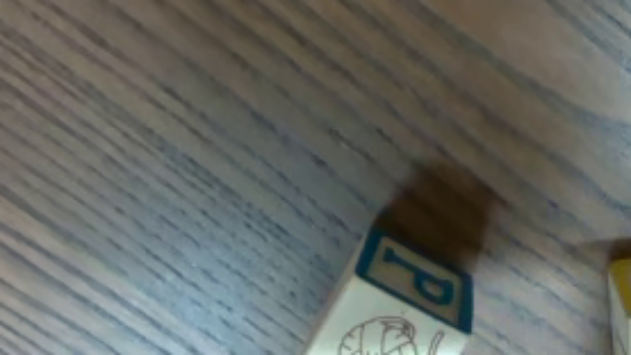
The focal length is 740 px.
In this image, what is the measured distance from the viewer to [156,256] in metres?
0.203

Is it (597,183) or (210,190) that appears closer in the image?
(597,183)

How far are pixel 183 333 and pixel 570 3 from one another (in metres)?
0.133

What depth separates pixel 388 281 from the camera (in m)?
0.163

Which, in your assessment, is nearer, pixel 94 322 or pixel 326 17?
pixel 326 17

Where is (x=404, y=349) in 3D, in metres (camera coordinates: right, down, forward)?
(0.020, 0.038, 0.161)

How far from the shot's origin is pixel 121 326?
21.2cm

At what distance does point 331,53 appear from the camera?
0.176 metres

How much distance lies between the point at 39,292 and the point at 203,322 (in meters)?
0.045

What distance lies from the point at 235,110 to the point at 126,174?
34 millimetres

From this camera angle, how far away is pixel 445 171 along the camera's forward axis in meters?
0.179

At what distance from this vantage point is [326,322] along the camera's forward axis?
0.163 metres

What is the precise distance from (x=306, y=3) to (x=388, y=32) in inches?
0.79

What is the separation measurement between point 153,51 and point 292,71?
0.034 meters

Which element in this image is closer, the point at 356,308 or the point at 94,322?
the point at 356,308

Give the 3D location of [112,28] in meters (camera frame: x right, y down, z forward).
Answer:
(-0.047, -0.036, 0.186)

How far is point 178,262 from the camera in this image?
7.96 inches

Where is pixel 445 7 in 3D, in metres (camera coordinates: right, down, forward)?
(0.030, -0.039, 0.167)

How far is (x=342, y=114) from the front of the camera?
0.591 ft

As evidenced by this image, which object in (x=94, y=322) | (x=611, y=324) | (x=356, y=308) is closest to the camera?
(x=356, y=308)

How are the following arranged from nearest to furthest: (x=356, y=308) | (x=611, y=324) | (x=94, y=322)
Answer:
(x=356, y=308) < (x=611, y=324) < (x=94, y=322)

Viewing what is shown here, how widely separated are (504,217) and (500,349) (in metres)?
0.037

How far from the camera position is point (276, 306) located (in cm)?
20.0
